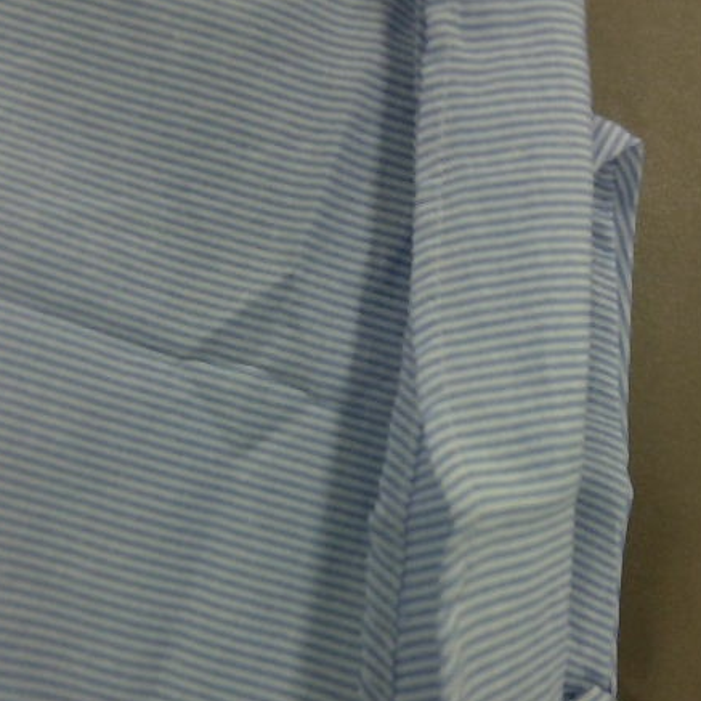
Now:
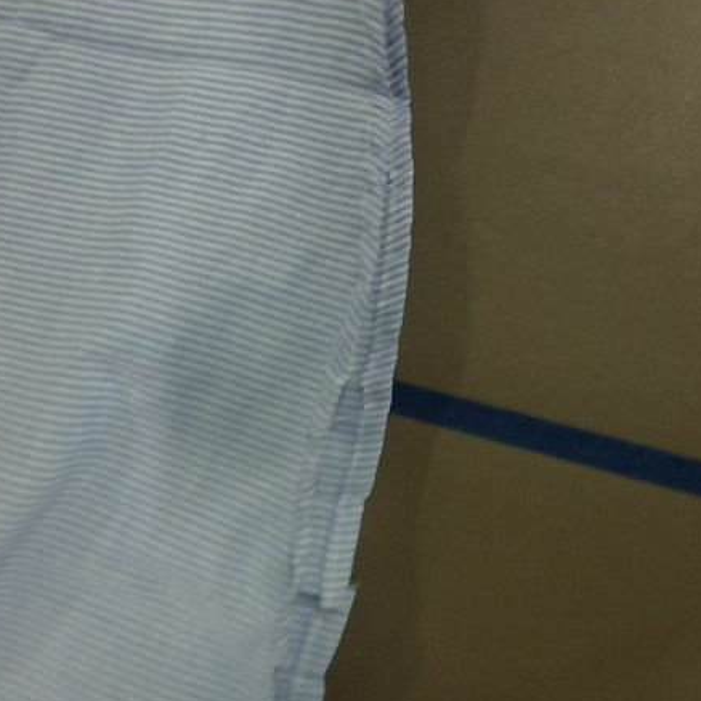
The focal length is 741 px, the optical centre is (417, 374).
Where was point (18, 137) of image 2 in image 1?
[245, 536]
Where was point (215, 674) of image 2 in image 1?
out of view
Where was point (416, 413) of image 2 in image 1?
out of view
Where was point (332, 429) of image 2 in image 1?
out of view
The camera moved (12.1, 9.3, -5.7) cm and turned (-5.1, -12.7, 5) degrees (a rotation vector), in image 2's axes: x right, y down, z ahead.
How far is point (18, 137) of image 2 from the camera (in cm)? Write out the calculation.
In image 1: (245, 536)
Lens distortion: small
With the camera's turn undone = (245, 536) rotated by (5.1, 12.7, -5) degrees = (425, 472)
Disparity in x = 425 - 18 = 407 px
Pixels from centre = 425 - 417 = 8 px
Depth = (focal length * move right - pixels from centre * move ahead) / disparity = (741 * 12.1 - 8 * (-5.7)) / 407 = (8966.1 - (-45.6)) / 407 = 9011.7 / 407 = 22.1 cm
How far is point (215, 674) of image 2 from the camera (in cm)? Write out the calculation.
In image 1: out of view, so can't triangulate
Estimated depth ≈ 20.6 cm
